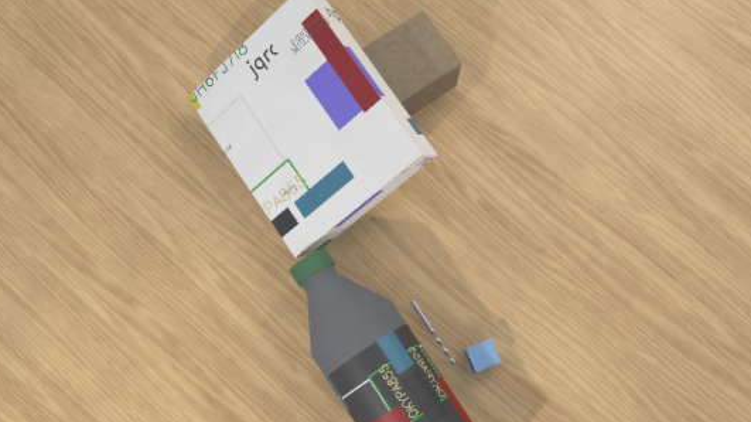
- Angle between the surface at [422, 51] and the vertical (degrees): 90
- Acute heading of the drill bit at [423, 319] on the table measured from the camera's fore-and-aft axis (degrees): 32
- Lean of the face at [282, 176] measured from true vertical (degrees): 63
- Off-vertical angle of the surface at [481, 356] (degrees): 90
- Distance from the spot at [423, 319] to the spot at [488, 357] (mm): 55
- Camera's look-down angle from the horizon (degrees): 78
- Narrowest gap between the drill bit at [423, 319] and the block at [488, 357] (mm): 9
